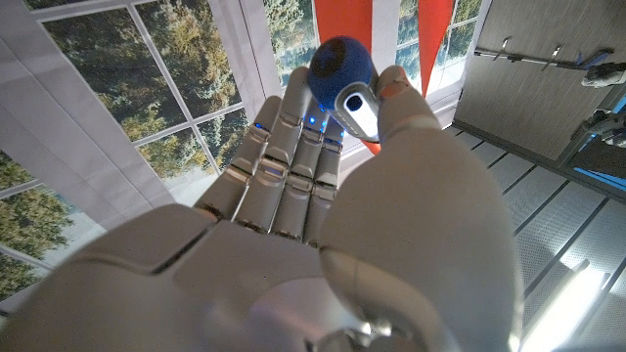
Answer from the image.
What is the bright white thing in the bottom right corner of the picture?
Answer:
A long light
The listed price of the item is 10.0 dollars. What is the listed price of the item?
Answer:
The listed price of the item is 10.0 dollars.
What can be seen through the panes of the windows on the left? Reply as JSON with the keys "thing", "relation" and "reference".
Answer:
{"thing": "trees", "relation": "behind", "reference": "window panes"}
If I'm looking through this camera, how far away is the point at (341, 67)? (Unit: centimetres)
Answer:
10.0 cm
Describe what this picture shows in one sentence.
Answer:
A grey robotic hand holds up a small blue and white object in front of a backdrop of windows with trees outside, with a panelled ceiling and a bright light at the right.
